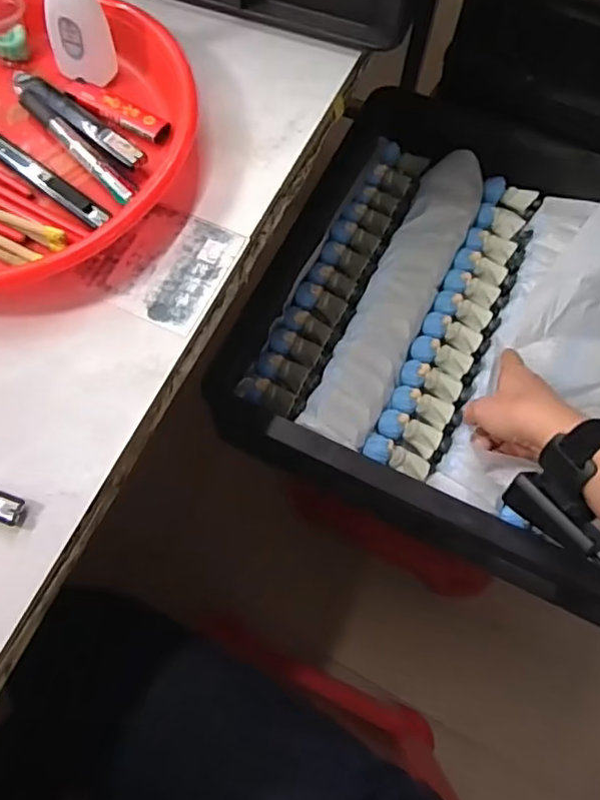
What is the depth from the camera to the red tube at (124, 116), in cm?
40.3
